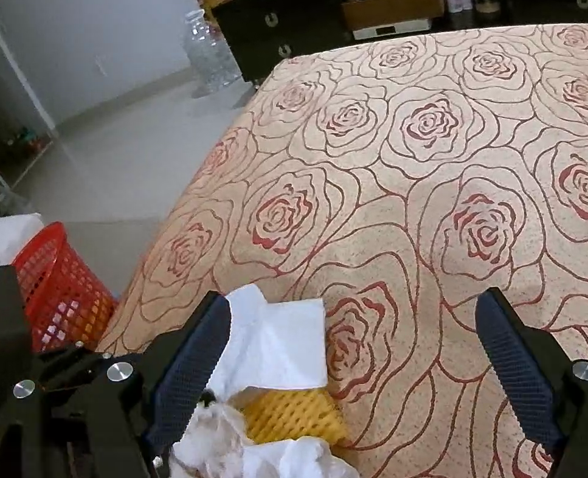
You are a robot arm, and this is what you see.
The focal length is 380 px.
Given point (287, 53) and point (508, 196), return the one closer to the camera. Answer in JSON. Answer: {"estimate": "point (508, 196)"}
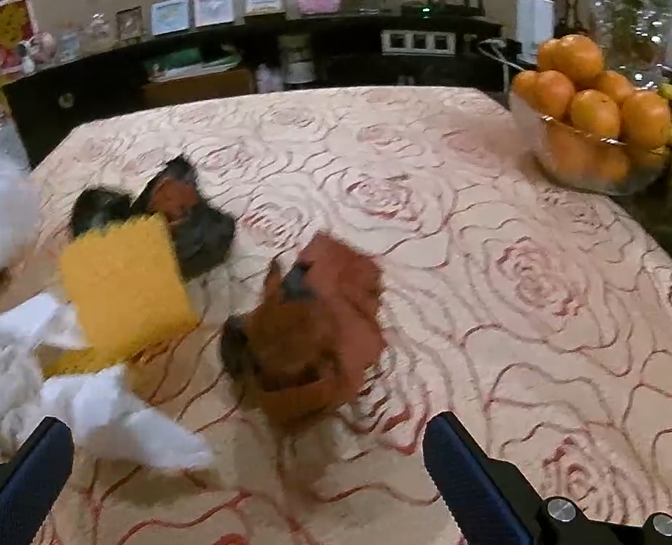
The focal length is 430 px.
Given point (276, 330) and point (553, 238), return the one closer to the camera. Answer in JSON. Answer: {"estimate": "point (276, 330)"}
